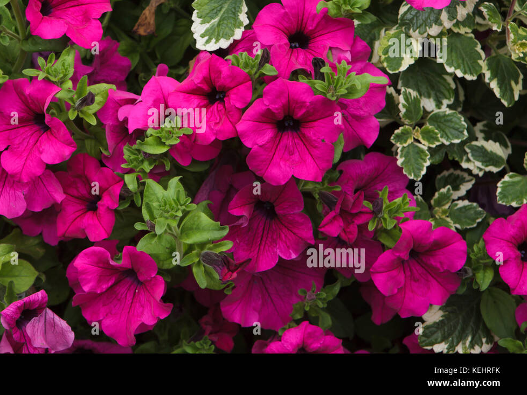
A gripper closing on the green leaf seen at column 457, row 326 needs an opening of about 36 millimeters.
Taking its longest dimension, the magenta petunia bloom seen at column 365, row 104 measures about 61 millimeters.
